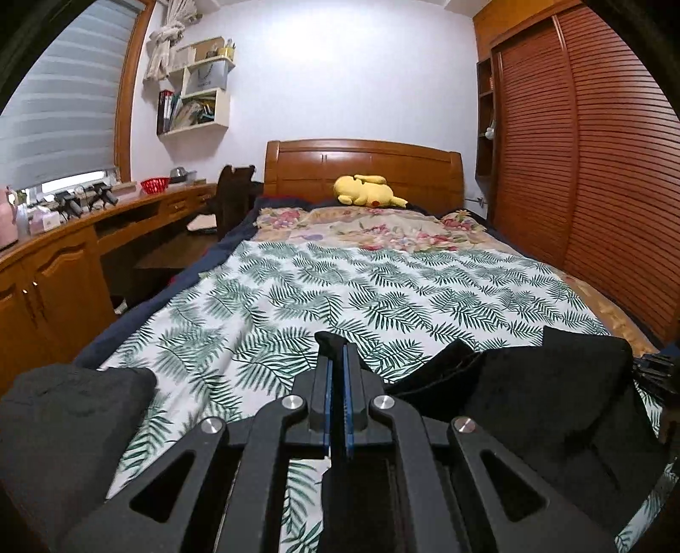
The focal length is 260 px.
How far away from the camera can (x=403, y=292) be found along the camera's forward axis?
2.184ft

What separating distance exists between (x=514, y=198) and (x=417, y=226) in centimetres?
65.2

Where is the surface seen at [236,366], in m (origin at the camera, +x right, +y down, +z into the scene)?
(-0.166, 0.135, 0.387)

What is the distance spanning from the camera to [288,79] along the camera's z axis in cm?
147.6

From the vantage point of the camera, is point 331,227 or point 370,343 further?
point 331,227

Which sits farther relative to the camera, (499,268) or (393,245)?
(393,245)

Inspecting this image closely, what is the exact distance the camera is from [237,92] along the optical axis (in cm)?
149.0

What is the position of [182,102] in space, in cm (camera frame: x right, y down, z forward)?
(-114.8, -133.5, 132.3)

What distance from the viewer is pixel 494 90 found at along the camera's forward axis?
1121 mm

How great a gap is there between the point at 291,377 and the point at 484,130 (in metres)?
2.15

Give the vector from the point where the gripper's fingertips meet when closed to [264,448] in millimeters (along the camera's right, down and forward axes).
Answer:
(-19, 9, -73)

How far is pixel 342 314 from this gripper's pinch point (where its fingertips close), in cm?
42.9

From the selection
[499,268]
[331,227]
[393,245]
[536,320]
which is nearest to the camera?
[536,320]

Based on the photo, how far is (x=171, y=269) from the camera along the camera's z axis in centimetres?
98.6

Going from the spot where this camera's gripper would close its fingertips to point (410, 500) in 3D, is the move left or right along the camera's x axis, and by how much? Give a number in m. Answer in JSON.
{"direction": "right", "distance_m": 0.017}

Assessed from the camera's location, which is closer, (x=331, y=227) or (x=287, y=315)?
(x=287, y=315)

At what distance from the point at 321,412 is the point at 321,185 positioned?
1765mm

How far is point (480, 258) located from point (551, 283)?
0.32 m

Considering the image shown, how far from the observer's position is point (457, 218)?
1.53 metres

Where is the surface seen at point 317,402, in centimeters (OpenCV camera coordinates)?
(-0.7, 4.0, 8.1)

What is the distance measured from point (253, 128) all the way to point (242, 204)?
776 millimetres

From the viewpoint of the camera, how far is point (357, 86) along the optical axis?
4.964 ft

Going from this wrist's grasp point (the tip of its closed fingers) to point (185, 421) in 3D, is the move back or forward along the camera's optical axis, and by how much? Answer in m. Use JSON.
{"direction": "forward", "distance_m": 0.131}

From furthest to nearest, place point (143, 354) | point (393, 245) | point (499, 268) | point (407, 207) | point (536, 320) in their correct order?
point (407, 207)
point (393, 245)
point (499, 268)
point (536, 320)
point (143, 354)

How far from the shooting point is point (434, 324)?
0.53 metres

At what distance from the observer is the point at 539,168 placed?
959 mm

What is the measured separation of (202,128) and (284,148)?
663 mm
